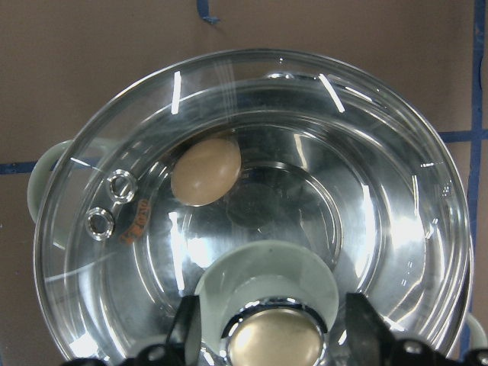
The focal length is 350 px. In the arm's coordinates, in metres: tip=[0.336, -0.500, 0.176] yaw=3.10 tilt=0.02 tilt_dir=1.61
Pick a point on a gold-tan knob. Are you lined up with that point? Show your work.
Gold-tan knob: pixel (276, 345)
Where the gripper would land: (272, 313)
Error right in the picture: about 0.000 m
Error up in the picture: about -0.004 m
Picture right, in the arm's axes = (cos(yaw), sin(yaw)) = (cos(3.10), sin(3.10)) = (-0.999, 0.042)
Picture up, in the arm's axes = (-sin(yaw), cos(yaw)) = (-0.042, -0.999)
Move = error right * picture right + error up * picture up = 0.000 * (-0.999, 0.042) + (-0.004) * (-0.042, -0.999) = (0.000, 0.004) m
Goal = tip + move = (0.336, -0.500) + (0.000, 0.004) = (0.336, -0.496) m
Length of the move = sqrt(0.000^2 + 0.004^2) = 0.004 m
Lined up (within 0.02 m)? 0.004 < 0.02, so yes
